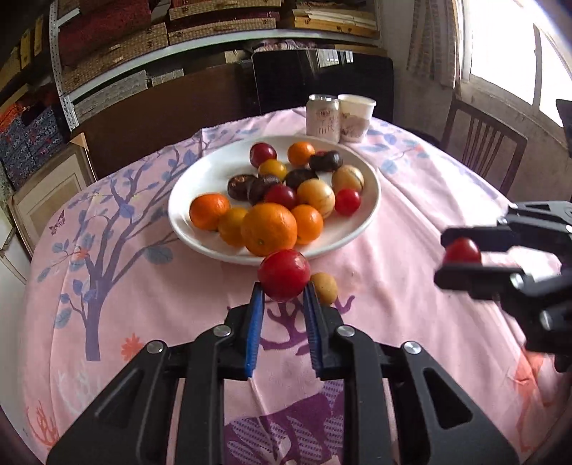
Query: Is the pink cloth at pixel 125,286's pixel x-coordinate greater than half the image width?
Result: no
Query: Because of the pink cloth at pixel 125,286, which side of the frame is the safe lane, right or left?
Result: right
Query: Reading the photo row by row from the bottom, which of the paper cup or the small tan fruit at pixel 324,288 would you reach first?
Result: the small tan fruit
Query: Which side edge, left or right, could the white plate at pixel 200,186 reach only after the longer sideways trip?
Result: right
